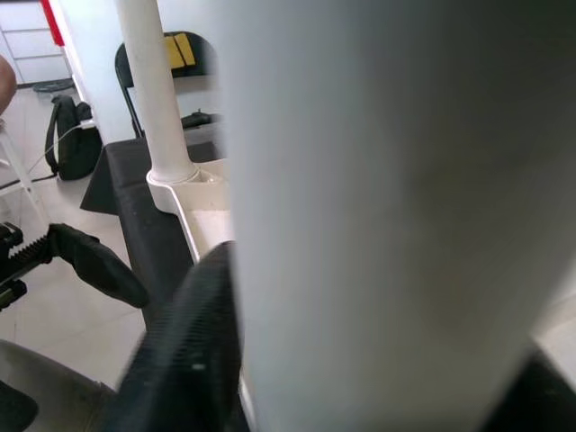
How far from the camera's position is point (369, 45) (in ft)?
0.178

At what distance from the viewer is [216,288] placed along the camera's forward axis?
0.241 feet

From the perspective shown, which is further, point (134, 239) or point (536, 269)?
point (134, 239)

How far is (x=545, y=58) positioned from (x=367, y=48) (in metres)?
0.024

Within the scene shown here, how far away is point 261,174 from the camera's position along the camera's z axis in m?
0.068

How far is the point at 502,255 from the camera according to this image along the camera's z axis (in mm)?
61

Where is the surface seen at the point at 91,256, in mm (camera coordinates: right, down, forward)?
(-120, 27, 221)

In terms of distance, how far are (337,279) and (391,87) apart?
33 millimetres

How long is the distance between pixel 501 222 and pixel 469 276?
1.0cm

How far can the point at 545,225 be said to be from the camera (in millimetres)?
60

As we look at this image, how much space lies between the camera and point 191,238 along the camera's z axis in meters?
0.312

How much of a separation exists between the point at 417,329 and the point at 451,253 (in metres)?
0.015

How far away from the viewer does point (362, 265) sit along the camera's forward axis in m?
0.063

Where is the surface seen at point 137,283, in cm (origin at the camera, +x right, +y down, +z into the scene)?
(-9.6, 4.5, 23.0)

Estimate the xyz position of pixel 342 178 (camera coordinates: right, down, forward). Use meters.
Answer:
(0.009, -0.005, 0.060)

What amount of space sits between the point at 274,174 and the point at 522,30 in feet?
0.138

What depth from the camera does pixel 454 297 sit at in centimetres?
6.2

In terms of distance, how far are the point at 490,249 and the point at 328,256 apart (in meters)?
0.027

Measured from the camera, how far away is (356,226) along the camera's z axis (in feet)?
0.202

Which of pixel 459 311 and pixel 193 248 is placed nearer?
pixel 459 311

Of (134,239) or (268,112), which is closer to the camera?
(268,112)
